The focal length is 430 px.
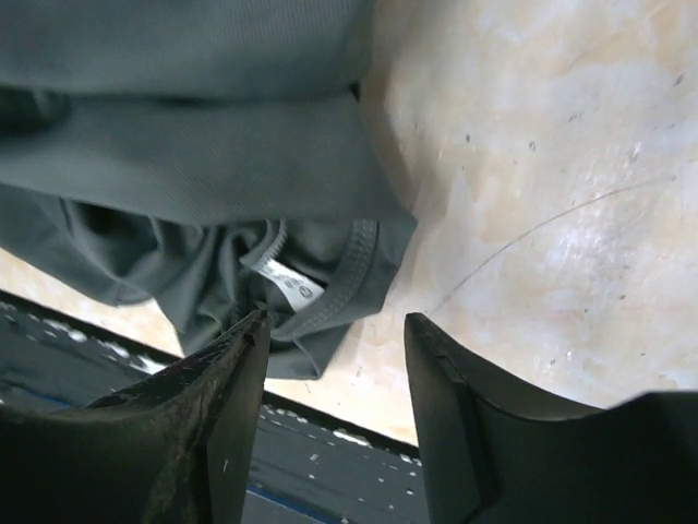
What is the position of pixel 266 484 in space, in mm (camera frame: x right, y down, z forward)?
(-50, 133, 259)

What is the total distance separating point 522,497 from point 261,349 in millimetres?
98

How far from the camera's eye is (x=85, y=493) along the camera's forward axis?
5.1 centimetres

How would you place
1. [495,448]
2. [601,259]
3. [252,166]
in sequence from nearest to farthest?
[495,448] < [252,166] < [601,259]

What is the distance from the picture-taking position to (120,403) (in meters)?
0.075

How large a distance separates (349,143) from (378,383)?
0.406 ft

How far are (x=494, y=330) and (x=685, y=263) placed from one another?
0.077 metres

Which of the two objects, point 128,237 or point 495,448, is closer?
point 495,448

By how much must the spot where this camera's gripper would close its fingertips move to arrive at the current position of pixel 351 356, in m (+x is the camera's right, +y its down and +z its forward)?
(0.005, 0.026, 0.070)

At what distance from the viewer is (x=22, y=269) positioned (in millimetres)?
278

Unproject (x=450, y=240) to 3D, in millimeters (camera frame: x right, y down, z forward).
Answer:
(45, -11, 188)

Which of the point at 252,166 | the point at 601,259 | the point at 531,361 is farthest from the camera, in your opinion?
the point at 531,361

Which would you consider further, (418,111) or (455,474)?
(418,111)

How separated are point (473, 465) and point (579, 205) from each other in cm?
12.9

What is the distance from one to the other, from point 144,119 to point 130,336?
0.167 m

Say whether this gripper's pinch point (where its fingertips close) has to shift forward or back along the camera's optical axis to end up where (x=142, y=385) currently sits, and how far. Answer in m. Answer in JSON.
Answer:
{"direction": "back", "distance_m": 0.062}

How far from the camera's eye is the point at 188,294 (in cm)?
19.4

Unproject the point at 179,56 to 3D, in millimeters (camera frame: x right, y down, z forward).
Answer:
(-52, -64, 130)

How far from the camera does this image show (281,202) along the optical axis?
15.1 centimetres

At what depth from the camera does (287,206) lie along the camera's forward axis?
15.2cm

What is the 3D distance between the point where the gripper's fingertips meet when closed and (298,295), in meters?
0.059

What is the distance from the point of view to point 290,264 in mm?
191

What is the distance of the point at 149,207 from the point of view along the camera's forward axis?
15.3 centimetres

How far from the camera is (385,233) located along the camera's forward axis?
0.584 ft

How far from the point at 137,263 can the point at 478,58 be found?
16.2 centimetres

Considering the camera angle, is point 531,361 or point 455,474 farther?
point 531,361

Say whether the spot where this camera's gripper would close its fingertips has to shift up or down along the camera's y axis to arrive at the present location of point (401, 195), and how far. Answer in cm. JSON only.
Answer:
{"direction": "up", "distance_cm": 5.1}
